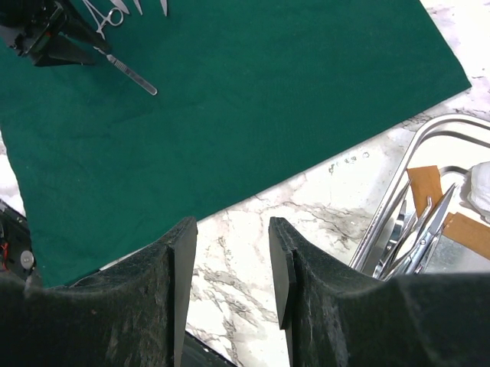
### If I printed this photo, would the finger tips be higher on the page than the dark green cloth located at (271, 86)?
No

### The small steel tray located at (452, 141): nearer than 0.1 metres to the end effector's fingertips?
No

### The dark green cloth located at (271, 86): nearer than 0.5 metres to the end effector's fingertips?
Yes

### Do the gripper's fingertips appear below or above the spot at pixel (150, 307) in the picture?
Above

